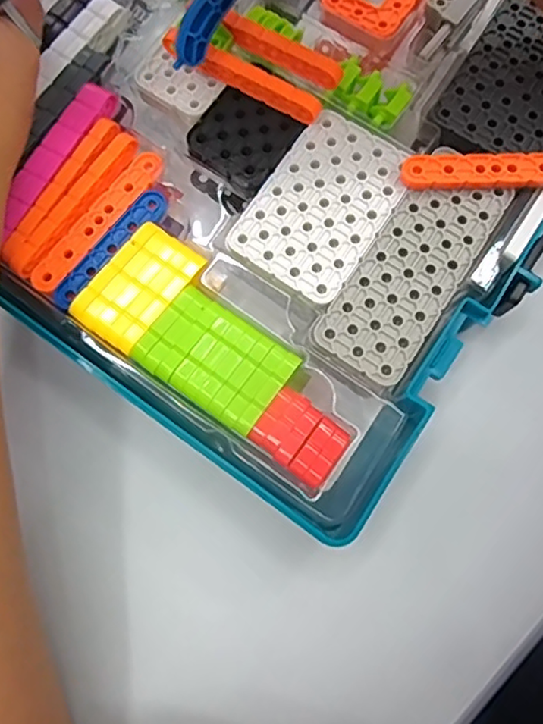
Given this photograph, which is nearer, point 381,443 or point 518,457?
point 381,443

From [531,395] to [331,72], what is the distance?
162 millimetres

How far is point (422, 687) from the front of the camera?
0.797 ft

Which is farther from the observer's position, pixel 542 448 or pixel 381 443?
pixel 542 448

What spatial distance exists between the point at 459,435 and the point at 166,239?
0.15m

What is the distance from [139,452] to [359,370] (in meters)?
0.10

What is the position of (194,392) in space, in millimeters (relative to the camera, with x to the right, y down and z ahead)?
(-30, 11, 234)

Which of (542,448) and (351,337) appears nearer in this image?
(351,337)

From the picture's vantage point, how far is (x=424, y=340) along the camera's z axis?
0.767 feet

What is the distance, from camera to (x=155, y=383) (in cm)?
23.5

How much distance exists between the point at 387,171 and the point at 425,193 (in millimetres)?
18

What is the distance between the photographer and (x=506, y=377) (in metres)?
0.27

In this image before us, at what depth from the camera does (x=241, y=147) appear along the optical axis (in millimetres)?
248

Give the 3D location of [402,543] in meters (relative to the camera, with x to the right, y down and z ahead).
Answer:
(0.054, 0.074, 0.257)

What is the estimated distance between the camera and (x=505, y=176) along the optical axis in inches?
9.37

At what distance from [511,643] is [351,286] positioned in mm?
151

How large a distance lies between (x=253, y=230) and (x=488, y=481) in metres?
0.14

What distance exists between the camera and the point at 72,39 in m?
0.25

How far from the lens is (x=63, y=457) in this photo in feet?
0.88

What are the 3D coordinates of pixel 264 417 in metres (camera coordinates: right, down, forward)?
(-0.003, 0.020, 0.230)

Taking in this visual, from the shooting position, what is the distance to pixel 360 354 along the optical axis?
233 millimetres
